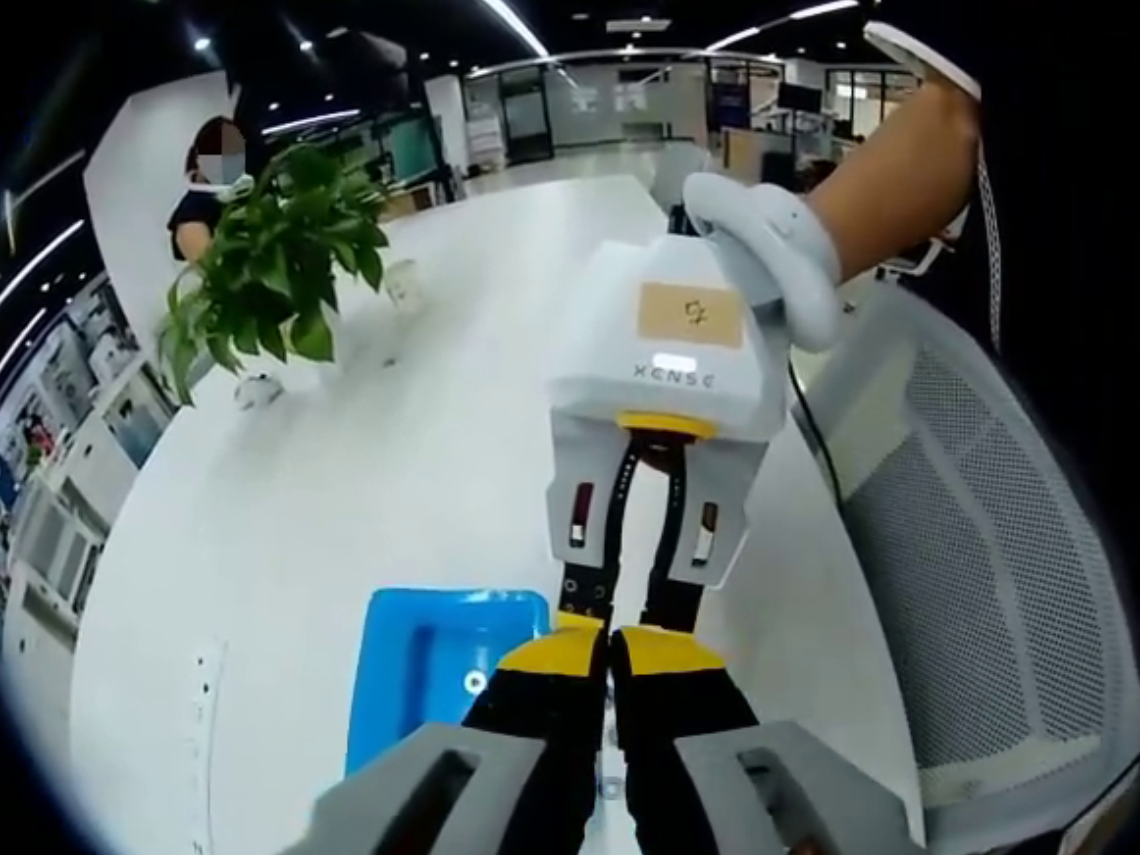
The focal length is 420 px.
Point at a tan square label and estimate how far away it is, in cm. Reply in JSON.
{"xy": [679, 312], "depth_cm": 9.5}
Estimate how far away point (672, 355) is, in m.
0.09
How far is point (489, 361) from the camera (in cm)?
49.1
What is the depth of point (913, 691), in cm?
21.2
